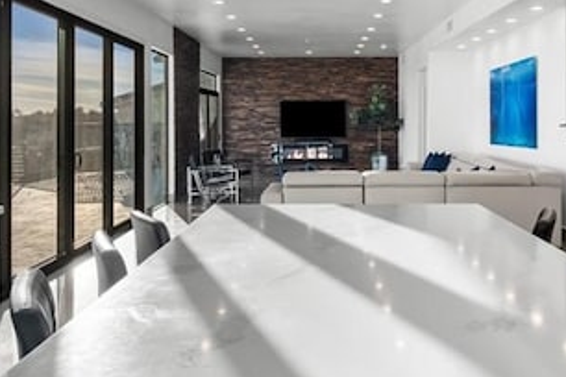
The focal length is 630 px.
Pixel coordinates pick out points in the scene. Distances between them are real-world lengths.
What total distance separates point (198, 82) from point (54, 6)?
5629 millimetres

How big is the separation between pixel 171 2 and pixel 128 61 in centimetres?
89

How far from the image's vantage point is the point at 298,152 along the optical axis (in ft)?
45.1

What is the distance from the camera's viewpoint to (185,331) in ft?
3.89

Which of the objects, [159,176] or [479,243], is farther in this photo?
[159,176]

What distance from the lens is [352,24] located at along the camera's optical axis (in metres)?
9.05

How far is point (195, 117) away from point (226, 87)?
11.1 ft

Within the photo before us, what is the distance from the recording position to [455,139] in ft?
33.9

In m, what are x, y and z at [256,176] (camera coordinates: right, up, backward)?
(-0.57, 0.30, -13.78)

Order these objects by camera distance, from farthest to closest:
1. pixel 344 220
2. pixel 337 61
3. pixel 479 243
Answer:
pixel 337 61 → pixel 344 220 → pixel 479 243

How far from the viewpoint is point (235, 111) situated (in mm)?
13901

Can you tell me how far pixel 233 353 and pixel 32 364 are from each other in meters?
0.31

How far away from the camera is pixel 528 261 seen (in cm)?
173

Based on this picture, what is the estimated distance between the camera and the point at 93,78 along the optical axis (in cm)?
650

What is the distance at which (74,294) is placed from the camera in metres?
4.83

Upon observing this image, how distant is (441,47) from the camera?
9.49 meters

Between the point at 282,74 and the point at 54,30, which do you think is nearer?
the point at 54,30

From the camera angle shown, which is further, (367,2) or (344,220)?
(367,2)

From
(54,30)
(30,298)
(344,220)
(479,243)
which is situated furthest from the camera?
(54,30)

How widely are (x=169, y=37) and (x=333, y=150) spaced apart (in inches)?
224

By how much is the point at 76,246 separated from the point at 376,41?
684cm

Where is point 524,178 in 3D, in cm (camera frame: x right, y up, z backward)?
(242, 11, -617)

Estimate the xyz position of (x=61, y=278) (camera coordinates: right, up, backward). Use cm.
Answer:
(-181, -71, -540)
